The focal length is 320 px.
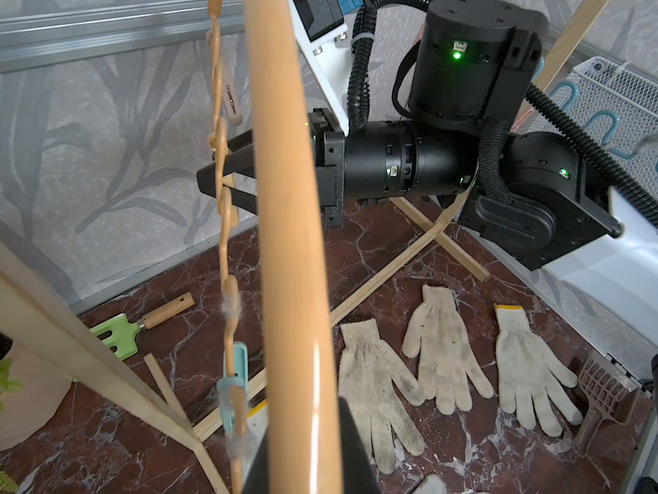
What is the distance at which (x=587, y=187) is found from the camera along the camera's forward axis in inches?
8.85

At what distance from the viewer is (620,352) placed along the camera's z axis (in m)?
0.699

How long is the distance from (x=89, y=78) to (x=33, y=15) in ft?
0.226

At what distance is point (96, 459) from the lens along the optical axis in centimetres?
41.6

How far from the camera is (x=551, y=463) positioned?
0.536m

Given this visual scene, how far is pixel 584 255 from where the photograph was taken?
22.4cm

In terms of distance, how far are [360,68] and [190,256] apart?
1.712 feet

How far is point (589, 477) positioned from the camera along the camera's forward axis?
0.537 m

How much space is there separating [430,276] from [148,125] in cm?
57.3

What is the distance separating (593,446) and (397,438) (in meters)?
0.340

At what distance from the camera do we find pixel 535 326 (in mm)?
671

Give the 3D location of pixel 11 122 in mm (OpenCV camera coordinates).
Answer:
(-334, -122, 312)

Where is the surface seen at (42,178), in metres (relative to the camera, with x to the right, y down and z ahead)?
(-0.351, -0.078, 0.369)

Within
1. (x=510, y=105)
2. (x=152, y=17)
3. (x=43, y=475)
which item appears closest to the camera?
(x=510, y=105)

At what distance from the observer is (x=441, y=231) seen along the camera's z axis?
28.63 inches

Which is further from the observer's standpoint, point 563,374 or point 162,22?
point 563,374

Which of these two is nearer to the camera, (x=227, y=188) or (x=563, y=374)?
(x=227, y=188)

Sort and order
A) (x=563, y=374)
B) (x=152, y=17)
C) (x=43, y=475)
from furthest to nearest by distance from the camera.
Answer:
(x=563, y=374) > (x=43, y=475) > (x=152, y=17)

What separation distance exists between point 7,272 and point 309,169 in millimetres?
115

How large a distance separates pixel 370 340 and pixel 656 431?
1.673 ft

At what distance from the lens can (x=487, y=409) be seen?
561 mm

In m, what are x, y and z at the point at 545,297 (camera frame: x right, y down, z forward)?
(0.500, 0.108, 0.774)

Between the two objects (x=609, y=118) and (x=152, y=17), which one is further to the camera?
(x=609, y=118)
